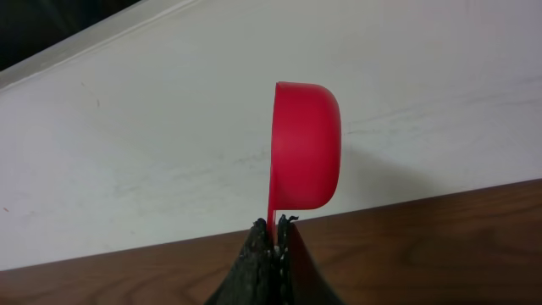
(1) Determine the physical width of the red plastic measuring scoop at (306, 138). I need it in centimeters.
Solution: 2.5 centimeters.
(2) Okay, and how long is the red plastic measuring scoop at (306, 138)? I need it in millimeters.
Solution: 47 millimeters.
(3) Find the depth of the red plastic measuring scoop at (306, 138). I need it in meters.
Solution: 0.093 meters.
